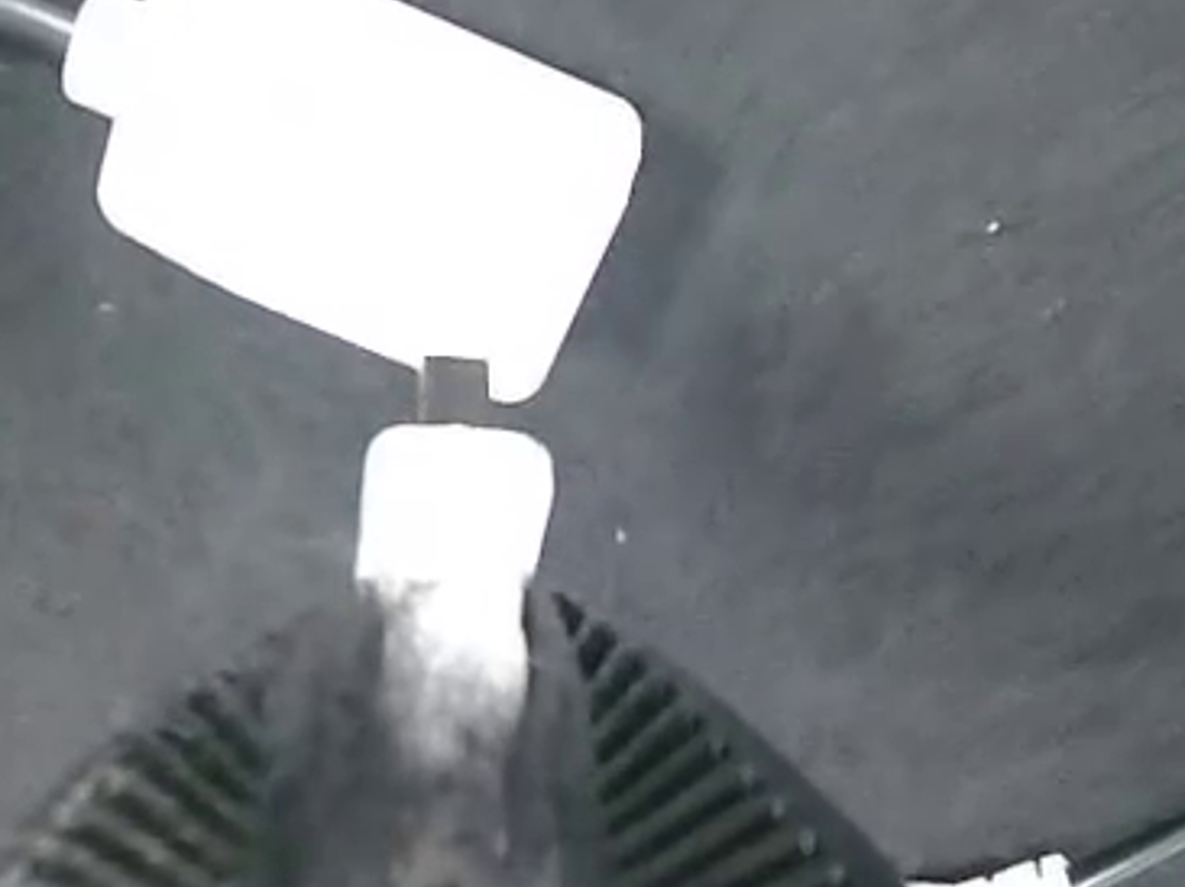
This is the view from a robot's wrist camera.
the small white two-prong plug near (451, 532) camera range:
12.5cm.
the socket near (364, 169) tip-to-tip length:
5.7cm.
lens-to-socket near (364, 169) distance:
14.1cm.
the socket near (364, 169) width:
3.3cm.
